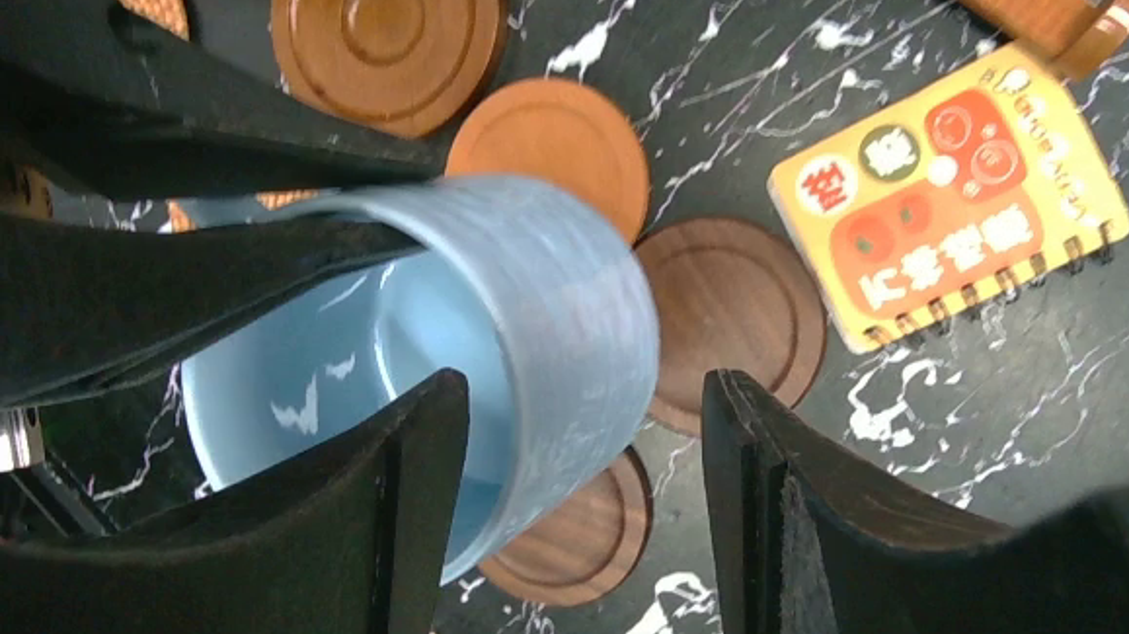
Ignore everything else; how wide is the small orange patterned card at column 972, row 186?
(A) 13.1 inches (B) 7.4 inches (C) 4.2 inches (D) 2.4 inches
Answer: (C) 4.2 inches
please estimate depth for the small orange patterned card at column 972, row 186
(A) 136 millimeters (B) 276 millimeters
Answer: (B) 276 millimeters
